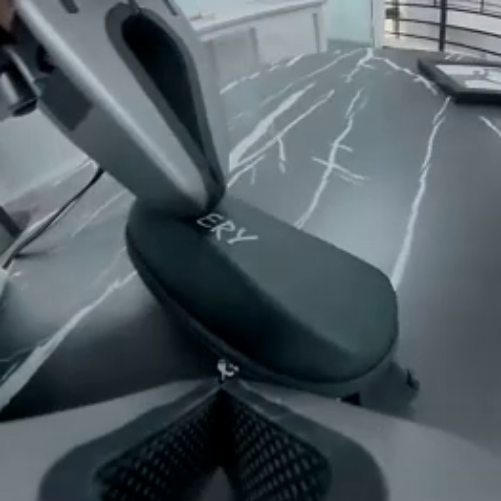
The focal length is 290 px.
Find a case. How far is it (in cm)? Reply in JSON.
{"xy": [274, 299], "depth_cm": 9.1}
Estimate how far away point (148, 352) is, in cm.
15.1
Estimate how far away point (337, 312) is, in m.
0.087
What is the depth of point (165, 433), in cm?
6.7
